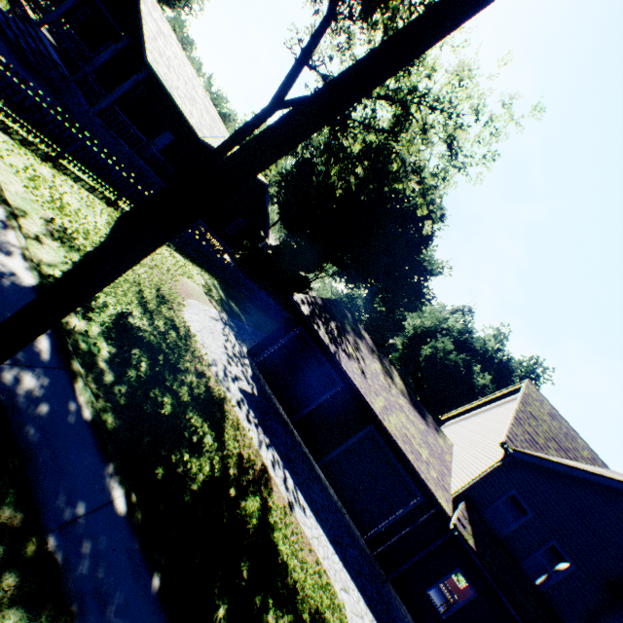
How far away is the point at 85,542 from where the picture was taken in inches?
145

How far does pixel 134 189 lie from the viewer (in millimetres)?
12695

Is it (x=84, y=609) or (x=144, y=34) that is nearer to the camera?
(x=84, y=609)

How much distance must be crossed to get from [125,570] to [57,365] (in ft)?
10.2

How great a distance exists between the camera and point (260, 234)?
206 ft

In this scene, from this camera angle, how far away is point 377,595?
10.4 metres

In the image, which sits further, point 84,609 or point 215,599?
point 215,599

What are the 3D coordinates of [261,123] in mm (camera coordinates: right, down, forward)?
(-1924, -7228, 11953)

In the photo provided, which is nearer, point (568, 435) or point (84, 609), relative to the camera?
point (84, 609)

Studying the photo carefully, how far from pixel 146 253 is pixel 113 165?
1232 cm

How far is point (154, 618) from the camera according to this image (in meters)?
3.80

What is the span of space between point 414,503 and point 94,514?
1236 cm

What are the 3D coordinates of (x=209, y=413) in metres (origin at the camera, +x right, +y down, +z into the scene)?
(-2.70, 2.70, 8.26)

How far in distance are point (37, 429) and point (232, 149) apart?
11.1 m

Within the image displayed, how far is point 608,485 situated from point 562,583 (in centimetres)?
396

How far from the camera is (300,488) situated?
10469 millimetres

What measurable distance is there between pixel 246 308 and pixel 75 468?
1844 centimetres

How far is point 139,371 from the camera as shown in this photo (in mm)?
6781

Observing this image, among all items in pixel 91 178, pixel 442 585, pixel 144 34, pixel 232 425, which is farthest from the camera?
pixel 442 585

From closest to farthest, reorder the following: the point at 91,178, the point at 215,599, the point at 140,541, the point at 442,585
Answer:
the point at 140,541 → the point at 215,599 → the point at 91,178 → the point at 442,585

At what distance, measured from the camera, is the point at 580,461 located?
1479cm

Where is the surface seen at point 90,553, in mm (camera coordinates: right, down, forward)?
(-2591, 2830, 3645)

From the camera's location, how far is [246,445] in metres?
9.07
